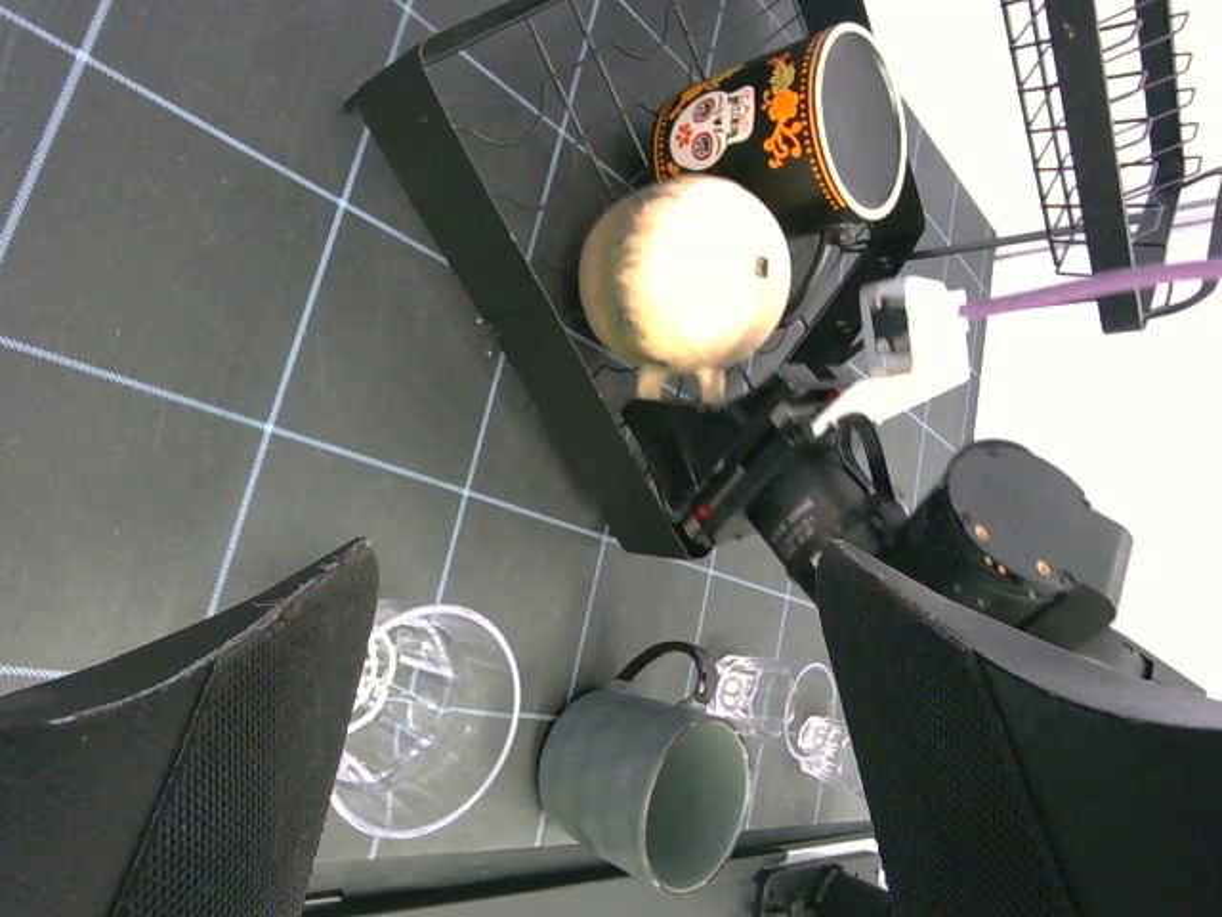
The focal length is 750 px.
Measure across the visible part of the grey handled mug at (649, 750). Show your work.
Real size ≈ 11.2 cm
Edges: (577, 701), (745, 817)
Apparent size = sqrt((745 - 577)^2 + (817 - 701)^2) = 204 px
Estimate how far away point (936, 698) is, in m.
0.093
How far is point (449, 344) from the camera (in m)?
0.380
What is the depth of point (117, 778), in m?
0.067
